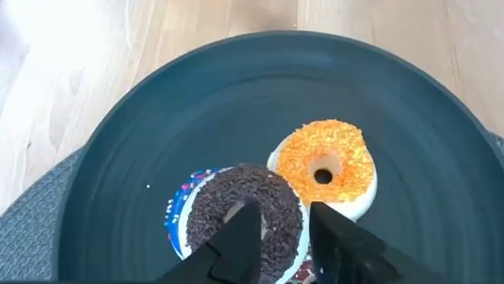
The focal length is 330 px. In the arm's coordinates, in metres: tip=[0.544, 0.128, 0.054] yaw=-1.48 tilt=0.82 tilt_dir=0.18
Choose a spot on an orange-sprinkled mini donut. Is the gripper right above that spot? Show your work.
Orange-sprinkled mini donut: at (322, 171)
Going straight down, the gripper lands at: (283, 234)
Error right in the picture ≈ 0.019 m
Error up in the picture ≈ 0.033 m
Picture right, in the arm's axes = (cos(yaw), sin(yaw)) = (cos(-1.48), sin(-1.48)) = (0.091, -0.996)
Picture up, in the arm's axes = (-sin(yaw), cos(yaw)) = (0.996, 0.091)
Move = error right × picture right + error up × picture up = 0.019 × (0.091, -0.996) + 0.033 × (0.996, 0.091) = (0.035, -0.016) m
Goal = tip + move = (0.544, 0.128) + (0.035, -0.016) = (0.579, 0.112) m
Length of the move = √(0.035² + (-0.016)²) = 0.038 m
Lined up (within 0.02 m)? 0.038 ≥ 0.02, so no
